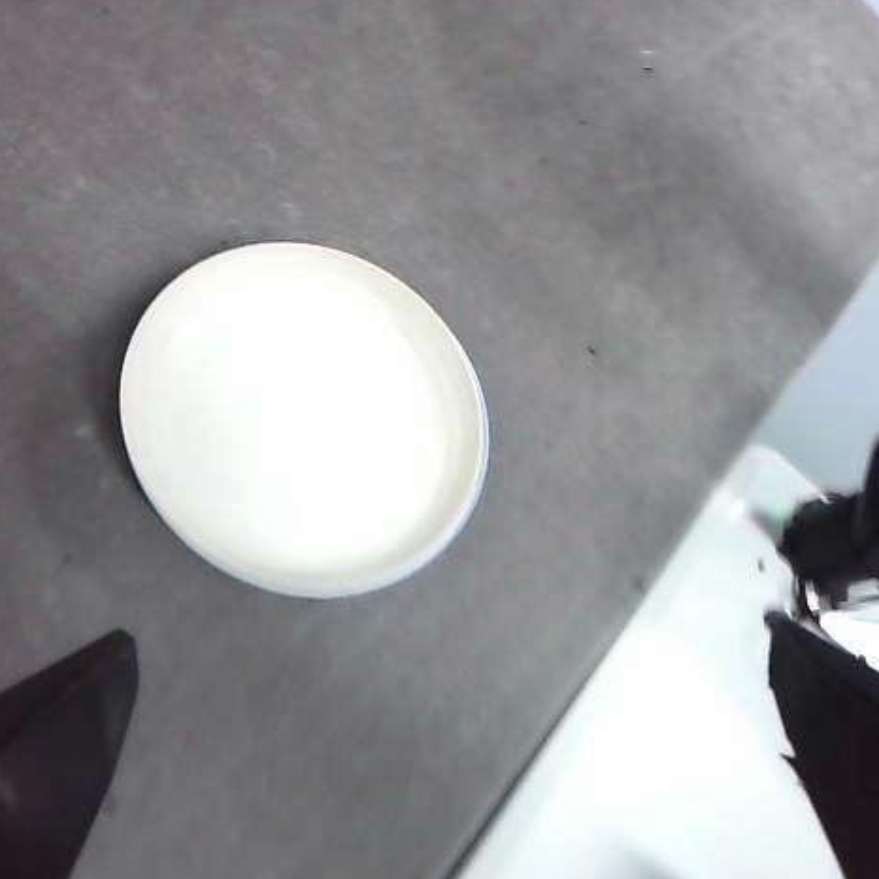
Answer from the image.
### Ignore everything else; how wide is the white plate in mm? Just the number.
207

